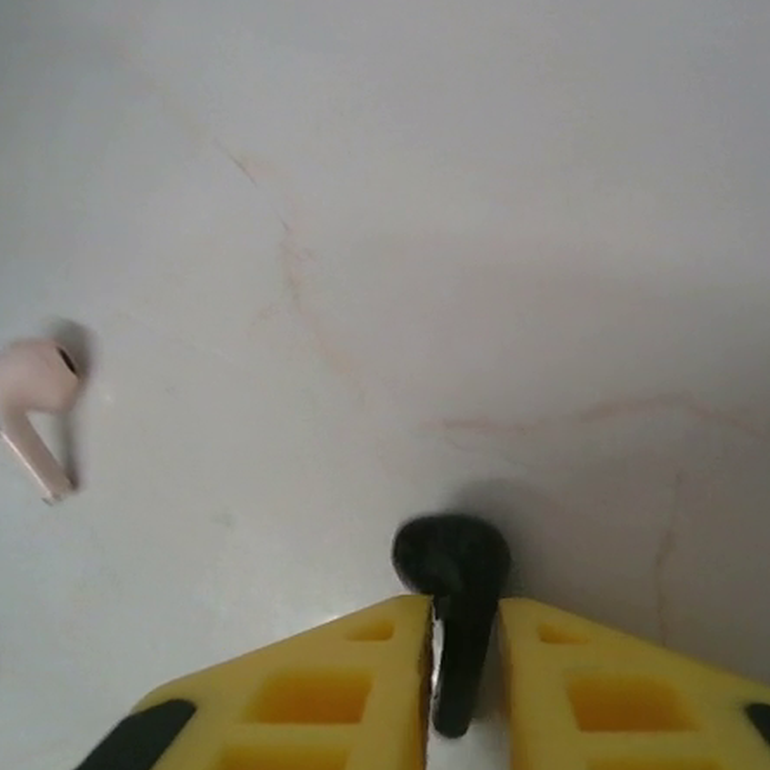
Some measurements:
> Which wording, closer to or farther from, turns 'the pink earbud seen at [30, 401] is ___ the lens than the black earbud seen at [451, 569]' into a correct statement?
Farther from.
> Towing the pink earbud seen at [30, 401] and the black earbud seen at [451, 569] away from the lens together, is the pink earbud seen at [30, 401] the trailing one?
No.
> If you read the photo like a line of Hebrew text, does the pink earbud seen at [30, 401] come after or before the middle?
After.
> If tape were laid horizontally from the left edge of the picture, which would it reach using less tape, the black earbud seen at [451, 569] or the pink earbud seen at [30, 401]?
The pink earbud.
